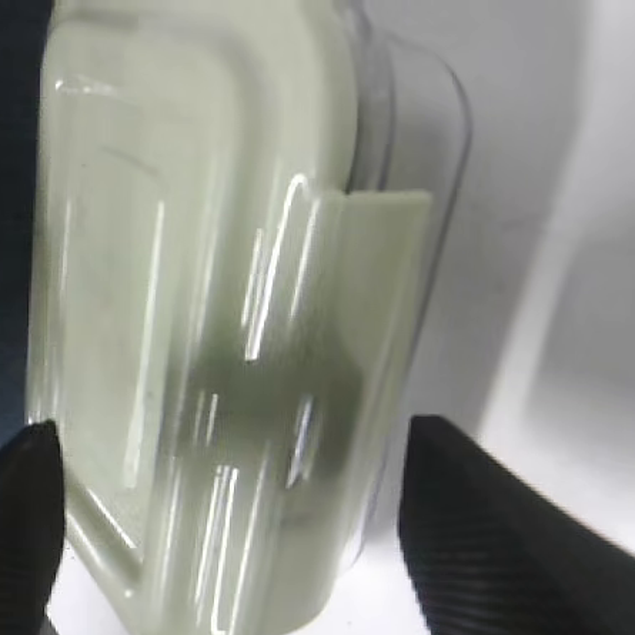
**In this image, how far are the gripper's fingertips from the lunch box lid located at 207,358?
[A] 0.3 in
[B] 0.1 in
[C] 0.8 in
[D] 0.2 in**
[C] 0.8 in

